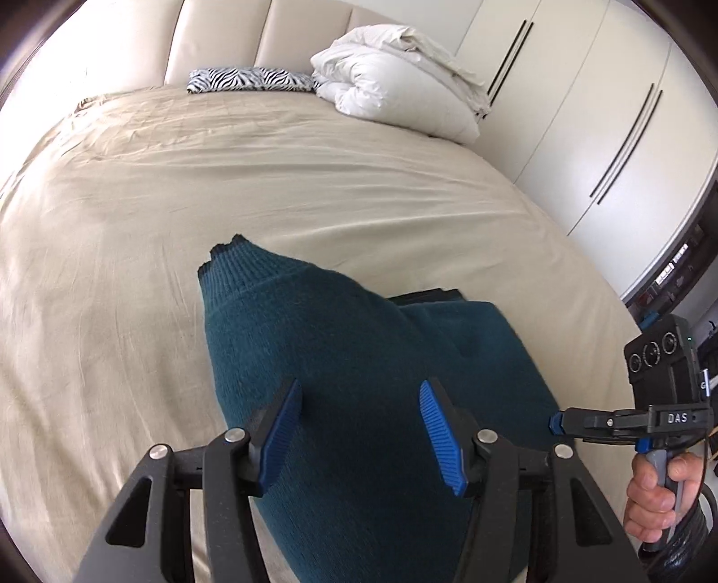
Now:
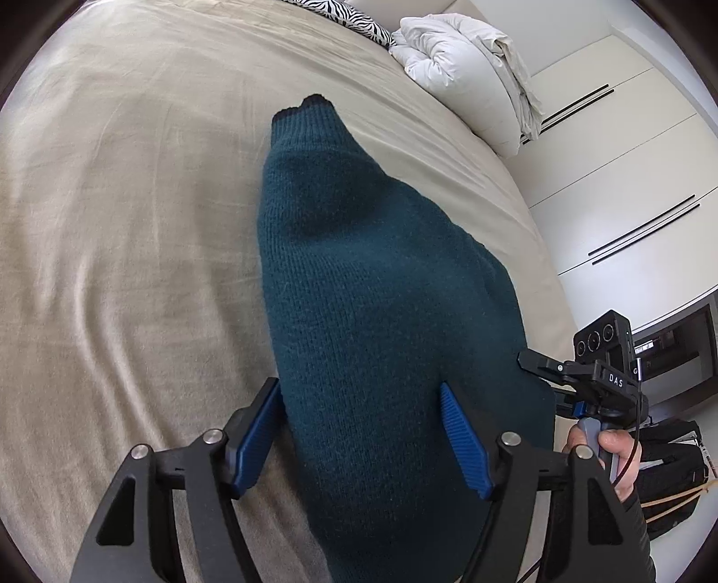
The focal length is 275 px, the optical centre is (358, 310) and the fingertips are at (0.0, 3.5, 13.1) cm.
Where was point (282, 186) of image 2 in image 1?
[219, 351]
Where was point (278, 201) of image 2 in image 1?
[221, 365]
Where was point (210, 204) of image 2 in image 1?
[175, 395]
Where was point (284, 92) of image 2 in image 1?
[202, 237]
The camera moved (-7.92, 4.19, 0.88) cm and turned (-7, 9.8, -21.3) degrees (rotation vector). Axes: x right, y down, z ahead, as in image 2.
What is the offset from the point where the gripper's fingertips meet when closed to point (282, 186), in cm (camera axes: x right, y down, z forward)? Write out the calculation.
Same point in image 1: (219, 351)
Lens distortion: too large to triangulate
Depth ~ 12.4 cm
Right of the camera ~ -3.8 cm
Down from the camera ~ -6.2 cm
Offset = (right, down, depth) - fingertips = (-3.8, -6.2, 12.4) - (0.0, 3.5, 13.1) = (-3.8, -9.7, -0.7) cm
Between the fingers? no
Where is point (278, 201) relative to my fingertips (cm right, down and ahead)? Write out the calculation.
Same point in image 1: (221, 365)
Lens distortion: too large to triangulate
Depth ~ 12.1 cm
Right of the camera ~ -3.8 cm
Down from the camera ~ -5.3 cm
Offset = (right, down, depth) - fingertips = (-3.8, -5.3, 12.1) - (0.0, 3.5, 13.1) = (-3.8, -8.8, -1.0) cm
Between the fingers? no
